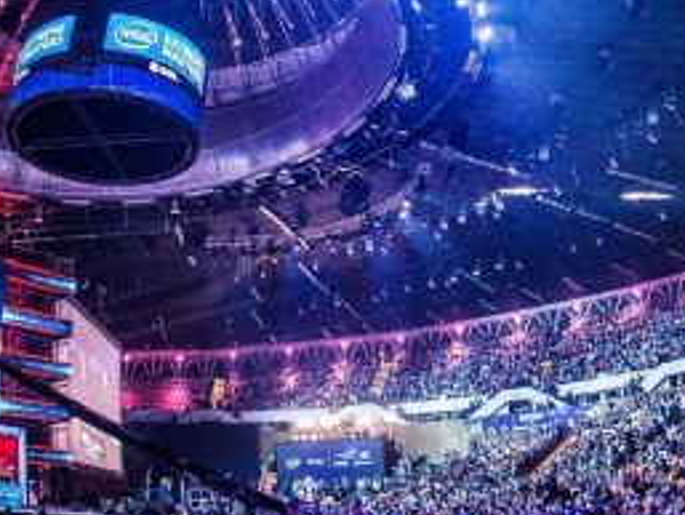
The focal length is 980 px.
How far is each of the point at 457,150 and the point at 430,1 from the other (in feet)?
22.1

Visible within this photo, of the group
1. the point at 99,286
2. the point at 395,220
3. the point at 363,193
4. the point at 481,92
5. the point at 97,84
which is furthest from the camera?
the point at 99,286

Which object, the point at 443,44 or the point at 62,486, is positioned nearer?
the point at 443,44

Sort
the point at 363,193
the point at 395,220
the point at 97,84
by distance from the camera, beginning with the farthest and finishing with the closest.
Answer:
the point at 395,220 → the point at 363,193 → the point at 97,84

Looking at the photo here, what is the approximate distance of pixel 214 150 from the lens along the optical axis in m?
28.4

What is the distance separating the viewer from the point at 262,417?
175 feet

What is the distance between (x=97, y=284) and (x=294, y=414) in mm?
14142

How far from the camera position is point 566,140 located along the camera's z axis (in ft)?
89.7

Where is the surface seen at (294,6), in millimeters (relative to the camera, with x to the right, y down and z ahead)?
(-1152, -6262, 24666)

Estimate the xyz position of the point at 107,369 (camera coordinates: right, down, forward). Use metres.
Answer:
(-8.89, 4.29, 40.57)

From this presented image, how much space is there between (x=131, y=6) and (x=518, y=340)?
33282 millimetres

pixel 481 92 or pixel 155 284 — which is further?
pixel 155 284

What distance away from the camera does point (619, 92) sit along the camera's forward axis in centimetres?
2409

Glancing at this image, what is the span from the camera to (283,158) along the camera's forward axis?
27124 mm

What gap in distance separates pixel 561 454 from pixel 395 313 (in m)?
15.4

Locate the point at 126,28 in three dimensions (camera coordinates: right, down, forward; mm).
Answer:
(-4125, -4495, 19870)

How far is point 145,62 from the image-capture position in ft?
65.1

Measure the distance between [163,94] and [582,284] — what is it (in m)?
29.5

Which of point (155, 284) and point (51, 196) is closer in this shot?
point (51, 196)

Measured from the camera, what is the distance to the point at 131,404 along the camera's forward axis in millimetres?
54089

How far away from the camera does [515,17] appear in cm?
2078

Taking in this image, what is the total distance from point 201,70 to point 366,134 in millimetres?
5571

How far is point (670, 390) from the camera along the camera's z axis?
35.9 m
